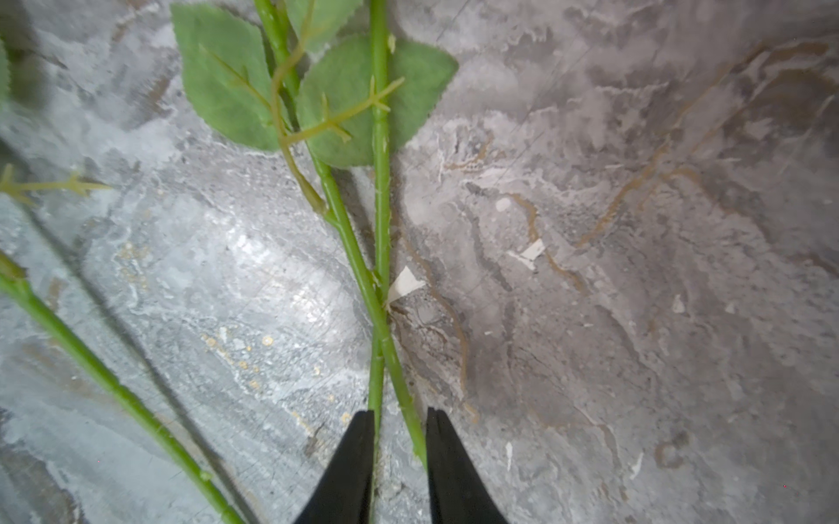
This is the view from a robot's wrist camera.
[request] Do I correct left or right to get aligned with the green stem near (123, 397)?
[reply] left
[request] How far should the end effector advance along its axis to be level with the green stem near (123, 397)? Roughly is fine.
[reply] about 2 cm
